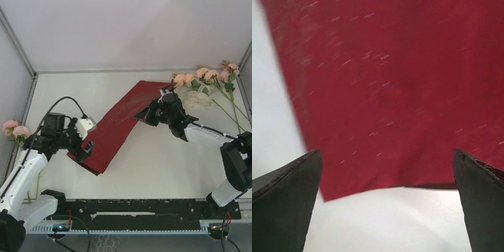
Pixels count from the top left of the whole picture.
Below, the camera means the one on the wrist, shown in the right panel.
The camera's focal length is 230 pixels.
Question: Does aligning the hand with the paper at (428, 89) involve moving right? Yes or no?
Answer: yes

Question: Teleop check — nudging the hand 0.3 m forward, would it still be short of the paper at (428, 89)? Yes or no?
Answer: no

